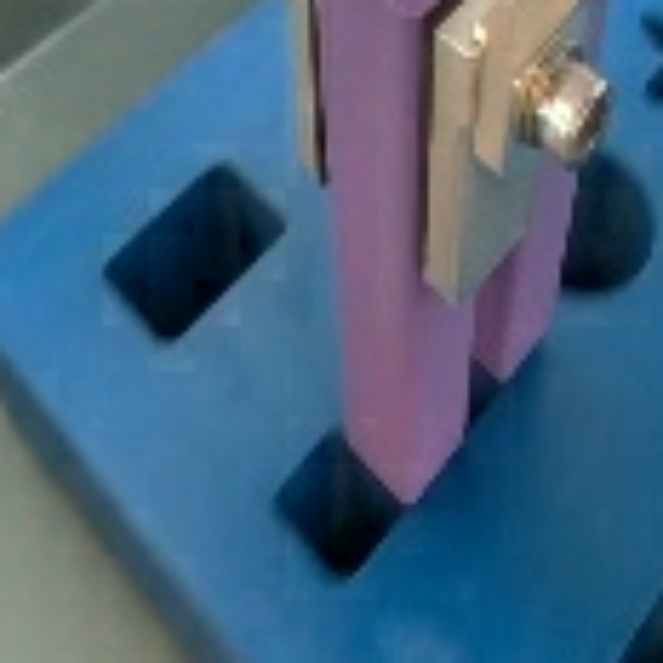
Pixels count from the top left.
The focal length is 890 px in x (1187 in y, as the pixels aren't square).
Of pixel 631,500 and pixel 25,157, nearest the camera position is pixel 631,500.
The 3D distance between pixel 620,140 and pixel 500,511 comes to 3.8 inches.
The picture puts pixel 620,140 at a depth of 9.6 inches.
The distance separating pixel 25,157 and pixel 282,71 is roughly 4.4 inches.
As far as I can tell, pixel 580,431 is 7.9 inches from the camera.
